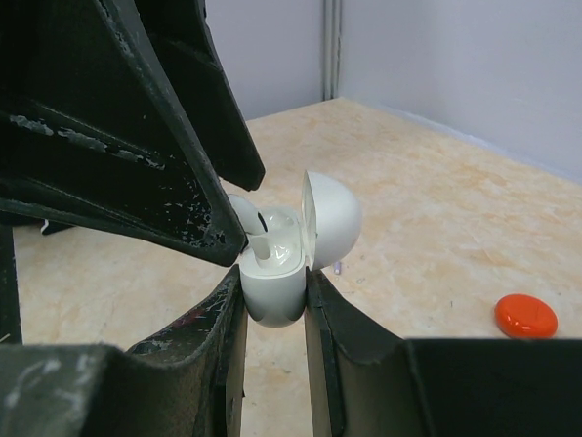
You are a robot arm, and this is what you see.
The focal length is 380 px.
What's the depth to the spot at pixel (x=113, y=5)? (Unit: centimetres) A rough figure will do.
About 8 centimetres.
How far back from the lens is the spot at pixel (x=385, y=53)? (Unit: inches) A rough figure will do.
About 31 inches.
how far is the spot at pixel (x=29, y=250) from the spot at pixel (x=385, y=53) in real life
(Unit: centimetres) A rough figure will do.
About 73 centimetres.
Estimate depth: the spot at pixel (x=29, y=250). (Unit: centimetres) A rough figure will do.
About 47 centimetres.
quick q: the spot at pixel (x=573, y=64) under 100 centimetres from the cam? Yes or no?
Yes.
